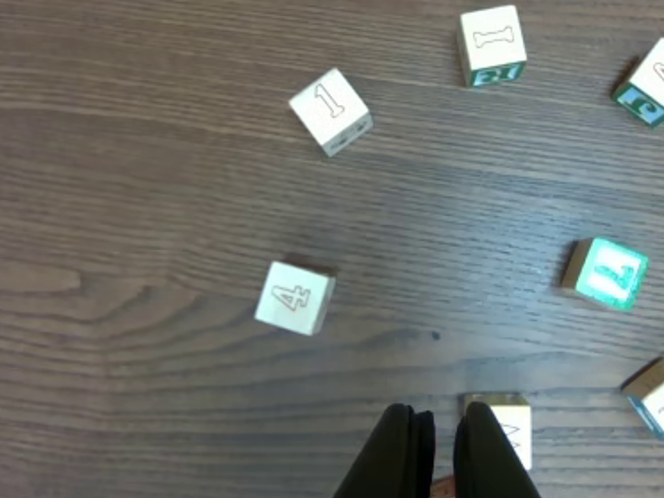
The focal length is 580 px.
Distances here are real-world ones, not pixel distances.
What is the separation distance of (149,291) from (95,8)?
0.17 m

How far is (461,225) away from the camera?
12.29 inches

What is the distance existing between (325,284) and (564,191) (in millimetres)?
140

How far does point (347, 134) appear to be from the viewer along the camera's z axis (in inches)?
12.06

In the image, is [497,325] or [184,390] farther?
[184,390]

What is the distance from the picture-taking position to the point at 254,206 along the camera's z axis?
330mm

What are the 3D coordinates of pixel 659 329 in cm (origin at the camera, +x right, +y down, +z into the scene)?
(17.7, 4.4, 29.2)

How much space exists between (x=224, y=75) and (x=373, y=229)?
0.402 ft

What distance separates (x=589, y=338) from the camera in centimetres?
29.7

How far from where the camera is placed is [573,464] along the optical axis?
0.965 ft

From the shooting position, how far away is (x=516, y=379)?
30.2 centimetres

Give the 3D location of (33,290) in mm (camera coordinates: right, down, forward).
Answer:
(-161, 22, 348)

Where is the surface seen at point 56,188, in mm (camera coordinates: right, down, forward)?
(-151, -34, 349)

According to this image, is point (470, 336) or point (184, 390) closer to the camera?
point (470, 336)

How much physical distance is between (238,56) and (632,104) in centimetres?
22.2

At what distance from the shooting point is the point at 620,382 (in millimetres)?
293

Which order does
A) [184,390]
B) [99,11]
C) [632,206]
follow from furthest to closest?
1. [99,11]
2. [184,390]
3. [632,206]

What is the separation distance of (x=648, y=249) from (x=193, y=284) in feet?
0.82

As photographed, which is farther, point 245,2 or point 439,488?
point 245,2

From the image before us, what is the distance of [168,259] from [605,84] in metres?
0.26

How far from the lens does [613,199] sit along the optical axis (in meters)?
0.30

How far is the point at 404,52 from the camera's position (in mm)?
325

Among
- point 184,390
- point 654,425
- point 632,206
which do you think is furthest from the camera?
point 184,390
